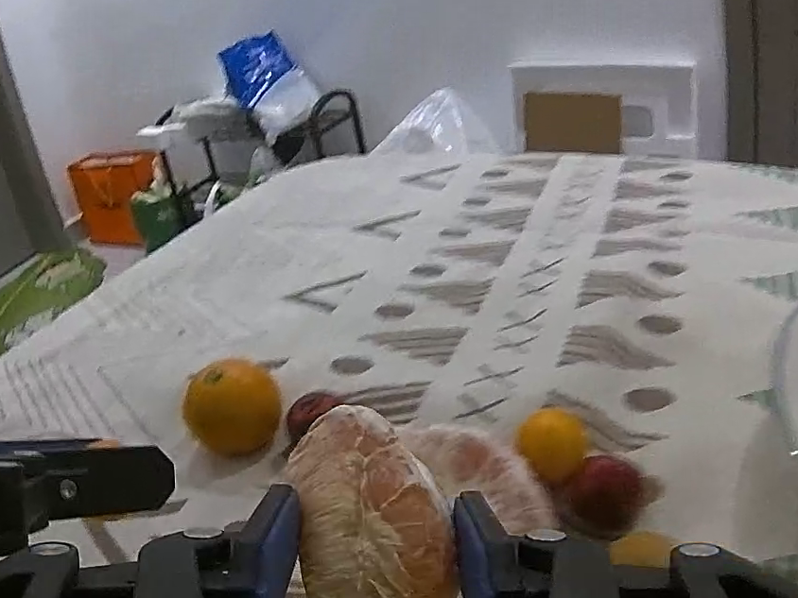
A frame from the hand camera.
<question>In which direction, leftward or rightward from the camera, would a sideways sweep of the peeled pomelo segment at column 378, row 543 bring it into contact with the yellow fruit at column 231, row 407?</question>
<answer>leftward</answer>
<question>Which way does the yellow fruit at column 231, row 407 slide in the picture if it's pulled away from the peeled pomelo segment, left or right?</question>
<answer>left</answer>
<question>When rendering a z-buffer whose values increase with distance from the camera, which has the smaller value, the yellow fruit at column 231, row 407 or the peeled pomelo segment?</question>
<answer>the peeled pomelo segment</answer>
